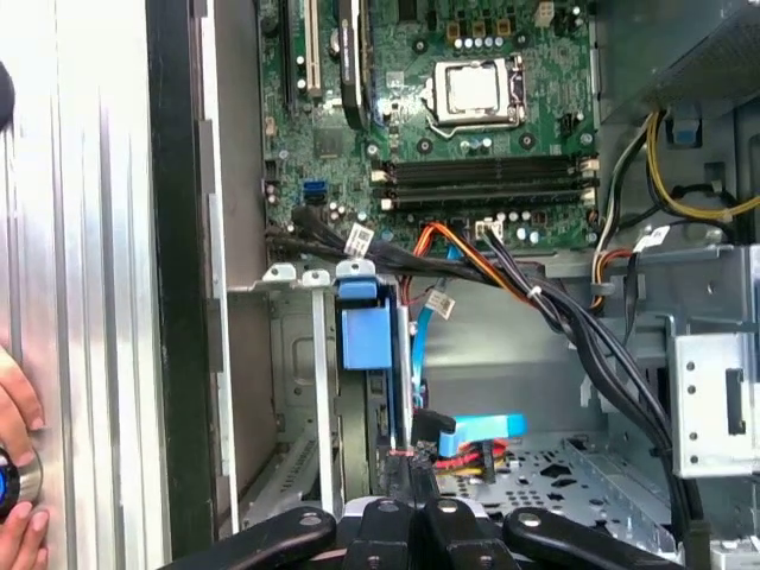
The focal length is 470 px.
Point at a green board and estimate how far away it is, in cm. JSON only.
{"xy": [312, 145], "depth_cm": 34.9}
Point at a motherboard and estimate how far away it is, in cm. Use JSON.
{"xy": [416, 112], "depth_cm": 34.7}
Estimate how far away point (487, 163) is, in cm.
34.0
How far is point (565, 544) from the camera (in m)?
0.10
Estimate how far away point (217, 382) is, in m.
0.20
